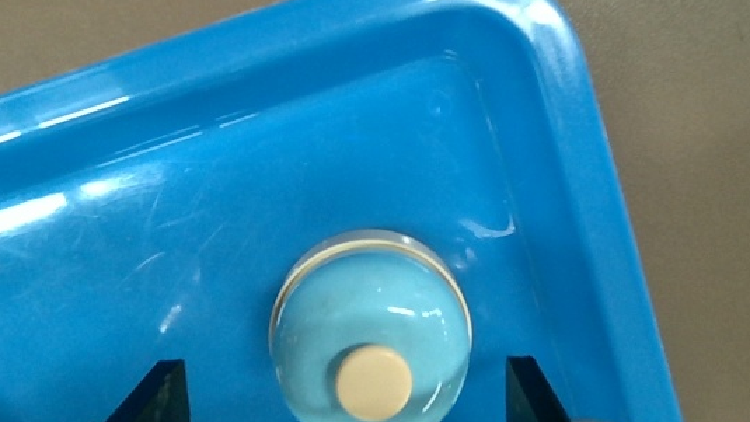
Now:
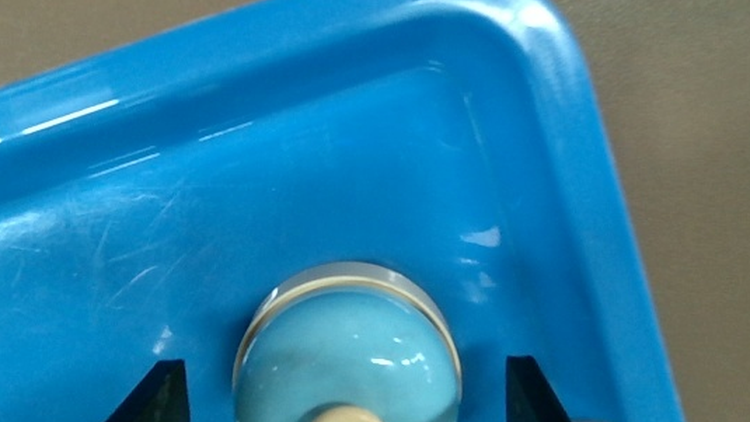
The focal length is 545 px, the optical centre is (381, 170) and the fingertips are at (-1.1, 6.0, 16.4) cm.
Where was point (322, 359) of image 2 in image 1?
[350, 309]
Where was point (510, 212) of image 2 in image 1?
[517, 188]
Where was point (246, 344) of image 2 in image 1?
[281, 299]
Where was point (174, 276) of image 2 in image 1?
[216, 240]
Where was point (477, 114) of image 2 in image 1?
[487, 97]
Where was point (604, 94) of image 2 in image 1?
[601, 81]
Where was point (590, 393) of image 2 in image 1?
[593, 375]
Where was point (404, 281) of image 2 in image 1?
[423, 247]
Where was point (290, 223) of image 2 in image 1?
[320, 194]
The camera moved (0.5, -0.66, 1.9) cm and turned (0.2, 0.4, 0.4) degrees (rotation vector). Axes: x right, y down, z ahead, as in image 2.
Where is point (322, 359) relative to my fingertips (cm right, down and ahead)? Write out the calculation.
Match in image 1: (350, 309)
Lens distortion: small
With the camera's turn undone = (350, 309) rotated by (-0.2, -0.4, -0.4) degrees = (347, 311)
Shift in y = 311 - 359 = -48 px
Pixels from centre = 311 - 170 = 141 px
Depth = (focal length * move down - pixels from centre * move ahead) / shift = (545 * (-0.66) - 141 * 1.9) / (-48) = (-359.7 - 267.9) / (-48) = -627.6 / (-48) = 13.1 cm
Right of the camera = (x - centre x) * depth / focal length = (322 - 381) * 13.1 / 545 = -1.4 cm
Down from the camera = (y - centre y) * depth / focal length = (359 - 170) * 13.1 / 545 = 4.5 cm
From the fingertips = (right, down, depth) - fingertips = (-1.4, 4.5, 13.1) - (-1.1, 6.0, 16.4) = (-0.3, -1.5, -3.3) cm
Would closing now pinch that exact spot? maybe
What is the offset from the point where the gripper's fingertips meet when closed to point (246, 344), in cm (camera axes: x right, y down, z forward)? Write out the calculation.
Match in image 1: (281, 299)
Lens distortion: small
With the camera's turn undone = (281, 299) rotated by (-0.2, -0.4, -0.4) degrees = (278, 302)
Shift in y = 302 - 344 = -42 px
Pixels from centre = 302 - 170 = 132 px
Depth = (focal length * move down - pixels from centre * move ahead) / shift = (545 * (-0.66) - 132 * 1.9) / (-42) = (-359.7 - 250.8) / (-42) = -610.5 / (-42) = 14.5 cm
Right of the camera = (x - centre x) * depth / focal length = (246 - 381) * 14.5 / 545 = -3.6 cm
Down from the camera = (y - centre y) * depth / focal length = (344 - 170) * 14.5 / 545 = 4.6 cm
From the fingertips = (right, down, depth) - fingertips = (-3.6, 4.6, 14.5) - (-1.1, 6.0, 16.4) = (-2.5, -1.4, -1.9) cm
Would closing now pinch that exact spot? maybe
